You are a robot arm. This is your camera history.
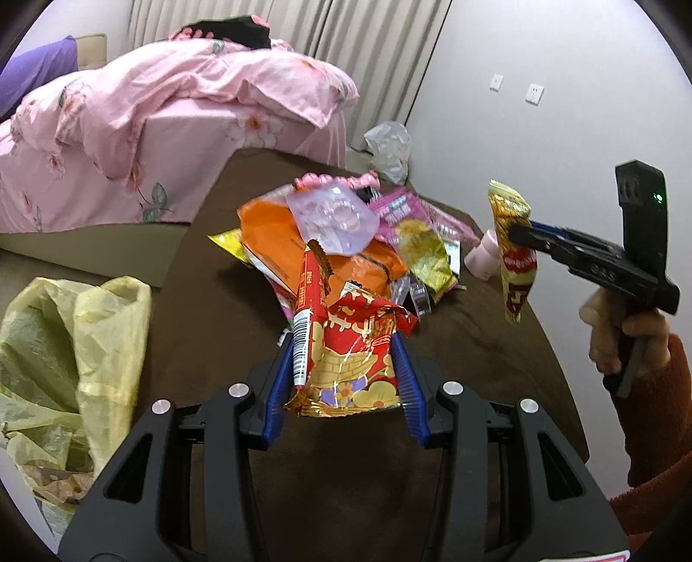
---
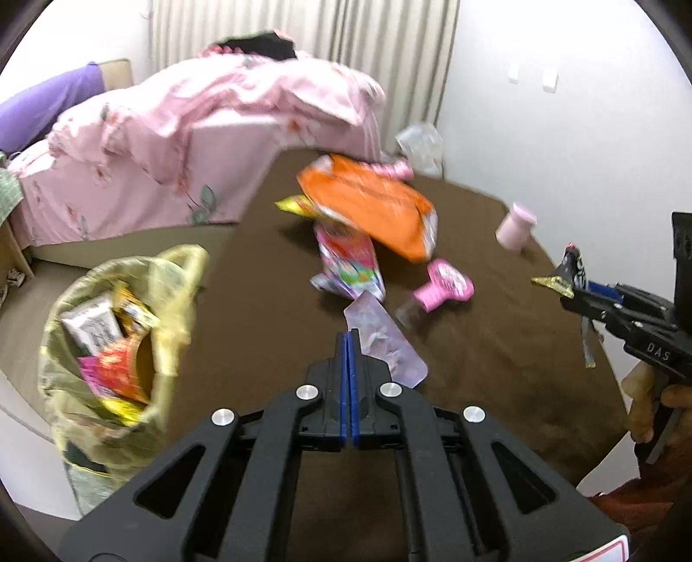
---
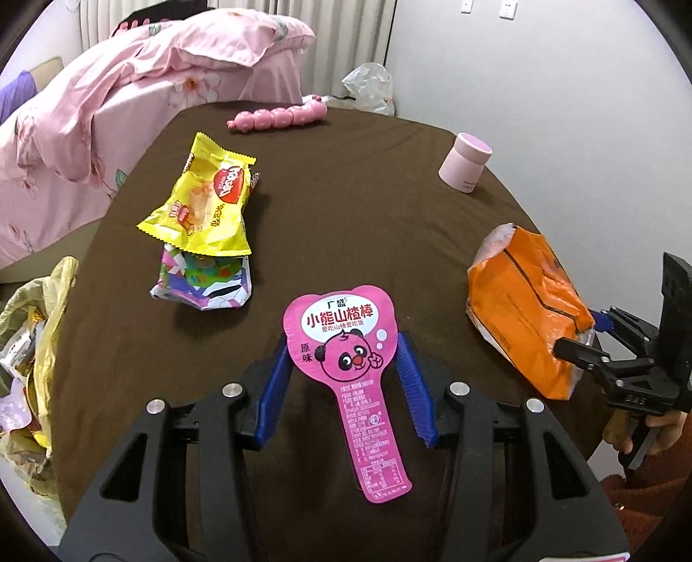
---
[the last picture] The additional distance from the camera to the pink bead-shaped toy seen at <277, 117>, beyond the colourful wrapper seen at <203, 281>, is 0.153 m.
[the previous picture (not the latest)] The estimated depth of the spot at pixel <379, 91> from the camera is 0.569 m.
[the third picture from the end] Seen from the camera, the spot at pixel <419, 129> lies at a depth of 1.739 m.
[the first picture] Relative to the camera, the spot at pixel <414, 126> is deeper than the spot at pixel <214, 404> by 1.774 m.
